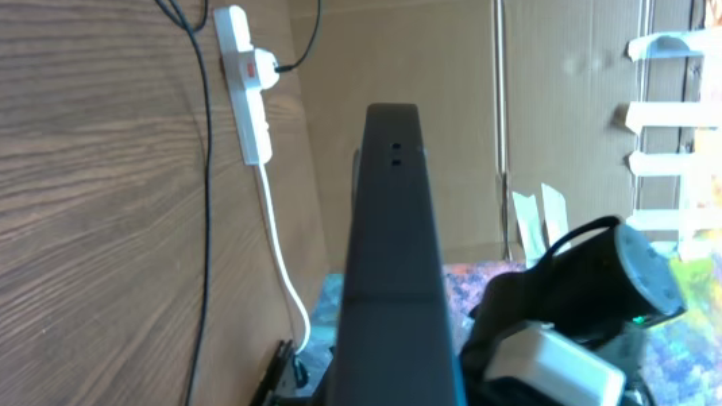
Operator: What's the depth to the point at (12, 108)?
[A] 27.8 centimeters
[B] 40.2 centimeters
Robot: [A]
Operator: Tell me the distance from the viewpoint to the charger seen at (265, 69).
[A] 114.7 centimeters
[B] 58.2 centimeters
Robot: [B]
Operator: Find the distance between the point at (24, 205) and the camera.
[A] 19.5 centimeters
[B] 13.7 centimeters
[C] 27.8 centimeters
Robot: [C]
Operator: What's the z-distance of the point at (30, 194) from the camera?
[A] 48.8 centimeters
[B] 16.3 centimeters
[C] 28.2 centimeters
[D] 9.4 centimeters
Robot: [C]
Operator: Which one is deeper in the image, the point at (580, 340) or the point at (672, 124)?
[A] the point at (580, 340)
[B] the point at (672, 124)
Robot: [B]
Operator: distance camera the point at (246, 132)
[A] 61.5 centimeters
[B] 10.9 centimeters
[C] 34.5 centimeters
[D] 19.4 centimeters
Robot: [A]
